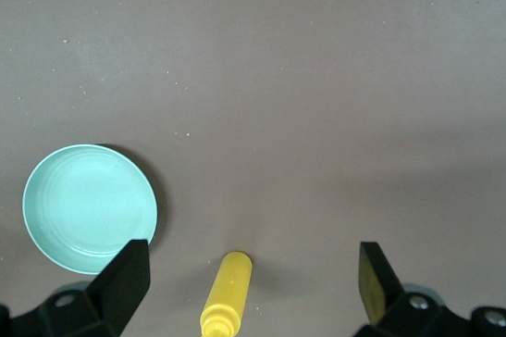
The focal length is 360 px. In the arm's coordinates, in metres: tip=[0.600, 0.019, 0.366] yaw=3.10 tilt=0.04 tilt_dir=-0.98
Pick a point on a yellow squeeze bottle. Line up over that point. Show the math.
Yellow squeeze bottle: at (220, 318)
Where the gripper would land: (278, 139)
Offset right in the picture ≈ -0.065 m
Offset up in the picture ≈ -0.185 m
Picture right, in the arm's axes = (cos(yaw), sin(yaw)) = (cos(3.10), sin(3.10)) = (-0.999, 0.042)
Picture up, in the arm's axes = (-sin(yaw), cos(yaw)) = (-0.042, -0.999)
Move = offset right × picture right + offset up × picture up = -0.065 × (-0.999, 0.042) + (-0.185) × (-0.042, -0.999) = (0.073, 0.182) m
Target = tip + move = (0.600, 0.019) + (0.073, 0.182) = (0.673, 0.201) m
Distance to move = √(0.073² + 0.182²) = 0.196 m
Lined up to begin with (within 0.02 m)? 0.196 ≥ 0.02, so no
